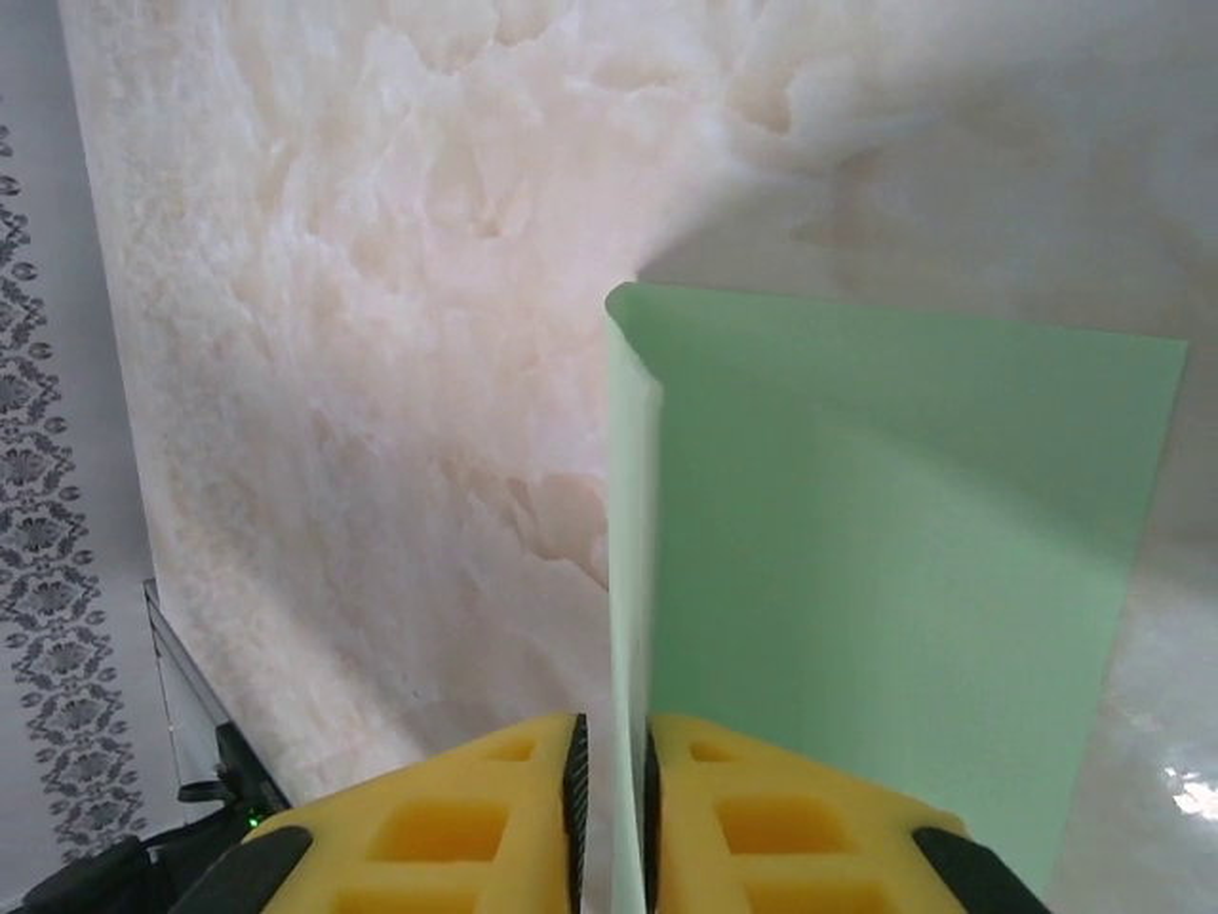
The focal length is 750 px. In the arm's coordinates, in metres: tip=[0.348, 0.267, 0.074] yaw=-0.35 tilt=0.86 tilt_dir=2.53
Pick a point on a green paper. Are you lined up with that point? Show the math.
Green paper: pixel (899, 503)
Spot straight below the gripper: (864, 606)
Gap right in the image ≈ 0.004 m
Gap up in the image ≈ 0.021 m
Image right, in the arm's axes = (cos(yaw), sin(yaw)) = (cos(-0.35), sin(-0.35)) = (0.939, -0.343)
Image up, in the arm's axes = (-sin(yaw), cos(yaw)) = (0.343, 0.939)
Move = gap right · image right + gap up · image up = 0.004 · (0.939, -0.343) + 0.021 · (0.343, 0.939) = (0.011, 0.018) m
New position = tip + move = (0.348, 0.267) + (0.011, 0.018) = (0.359, 0.285) m
Length of the move = √(0.011² + 0.018²) = 0.021 m
Lined up (within 0.02 m)? 0.021 ≥ 0.02, so no
